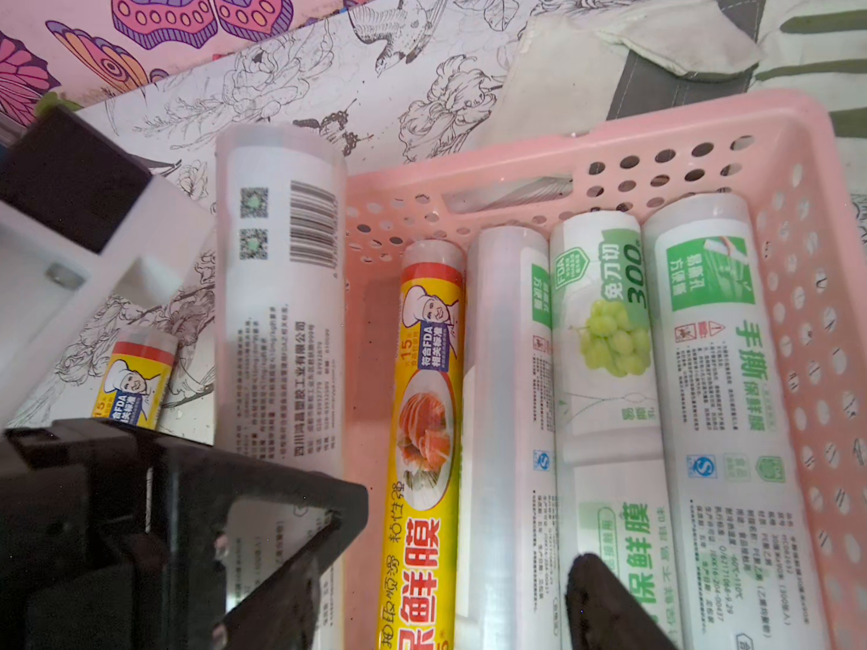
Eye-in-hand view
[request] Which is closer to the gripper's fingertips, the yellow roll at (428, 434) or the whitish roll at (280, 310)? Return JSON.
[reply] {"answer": "whitish roll"}
